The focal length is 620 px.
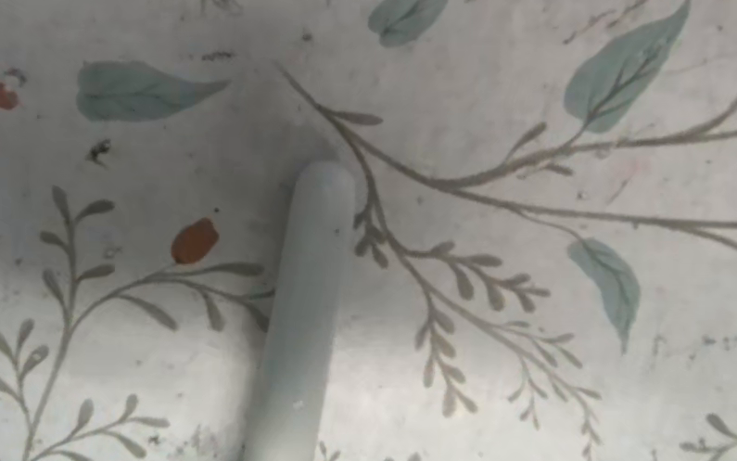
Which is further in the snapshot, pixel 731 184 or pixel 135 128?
pixel 731 184

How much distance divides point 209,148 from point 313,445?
0.065 meters

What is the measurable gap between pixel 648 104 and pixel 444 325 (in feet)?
0.203

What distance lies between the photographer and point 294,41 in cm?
12.6

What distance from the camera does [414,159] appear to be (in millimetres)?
137

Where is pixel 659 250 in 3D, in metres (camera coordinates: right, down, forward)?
(0.062, 0.003, 0.151)

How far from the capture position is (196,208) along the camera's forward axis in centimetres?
13.2

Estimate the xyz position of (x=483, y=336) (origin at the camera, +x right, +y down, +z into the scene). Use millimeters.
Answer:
(24, 21, 150)

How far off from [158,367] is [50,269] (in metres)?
0.032

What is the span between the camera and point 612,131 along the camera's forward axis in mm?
142

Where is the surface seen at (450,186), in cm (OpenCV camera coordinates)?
(1.6, -0.9, 14.0)

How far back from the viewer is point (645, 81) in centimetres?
14.1

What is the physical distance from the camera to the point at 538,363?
154mm

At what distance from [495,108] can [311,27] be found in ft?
0.138

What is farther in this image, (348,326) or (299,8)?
(348,326)

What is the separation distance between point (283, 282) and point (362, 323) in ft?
0.067

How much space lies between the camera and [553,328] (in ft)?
0.499

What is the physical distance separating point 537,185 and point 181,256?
7.9 centimetres

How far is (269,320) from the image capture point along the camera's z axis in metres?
0.141

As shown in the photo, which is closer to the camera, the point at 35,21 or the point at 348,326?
the point at 35,21

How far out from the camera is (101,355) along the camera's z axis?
13.7 centimetres
